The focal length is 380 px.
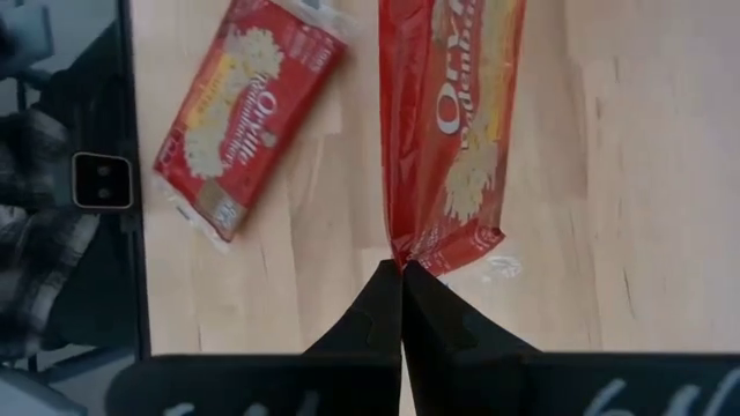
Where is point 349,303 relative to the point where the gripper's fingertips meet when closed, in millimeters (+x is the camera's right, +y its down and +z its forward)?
(-22, 43, 136)

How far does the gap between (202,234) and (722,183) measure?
0.32 m

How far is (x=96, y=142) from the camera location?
0.32 metres

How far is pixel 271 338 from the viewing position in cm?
26.7

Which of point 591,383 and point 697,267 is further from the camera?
point 697,267

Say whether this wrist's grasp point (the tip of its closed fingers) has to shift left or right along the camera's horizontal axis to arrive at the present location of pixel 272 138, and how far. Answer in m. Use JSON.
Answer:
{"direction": "left", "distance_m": 0.075}

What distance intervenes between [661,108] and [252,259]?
26.2cm

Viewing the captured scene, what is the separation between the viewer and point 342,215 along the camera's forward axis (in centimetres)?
24.8

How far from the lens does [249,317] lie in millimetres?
275

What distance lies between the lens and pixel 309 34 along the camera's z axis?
0.802ft

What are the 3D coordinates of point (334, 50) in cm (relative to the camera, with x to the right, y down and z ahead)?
(-2.1, -10.2, 24.0)

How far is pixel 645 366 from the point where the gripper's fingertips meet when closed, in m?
0.08

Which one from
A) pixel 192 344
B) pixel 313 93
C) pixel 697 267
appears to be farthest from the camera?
pixel 192 344

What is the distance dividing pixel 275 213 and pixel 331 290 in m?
0.07

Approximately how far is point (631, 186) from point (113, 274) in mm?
394

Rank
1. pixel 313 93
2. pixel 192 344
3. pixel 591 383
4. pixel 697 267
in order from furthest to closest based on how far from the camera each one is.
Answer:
pixel 192 344
pixel 313 93
pixel 697 267
pixel 591 383

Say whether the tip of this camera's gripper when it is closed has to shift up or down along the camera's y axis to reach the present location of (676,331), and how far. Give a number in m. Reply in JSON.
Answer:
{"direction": "down", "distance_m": 0.040}

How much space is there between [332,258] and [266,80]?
0.423 feet

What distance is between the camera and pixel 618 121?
190 millimetres

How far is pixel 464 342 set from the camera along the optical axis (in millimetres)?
61

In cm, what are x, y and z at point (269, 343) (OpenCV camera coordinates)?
(-7.0, 9.6, 26.8)

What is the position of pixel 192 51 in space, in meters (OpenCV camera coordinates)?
(-0.141, -0.127, 0.300)

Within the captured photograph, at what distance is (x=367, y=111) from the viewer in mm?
242

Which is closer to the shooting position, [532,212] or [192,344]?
[532,212]

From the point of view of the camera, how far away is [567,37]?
7.85 inches

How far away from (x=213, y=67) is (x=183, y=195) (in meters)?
0.10
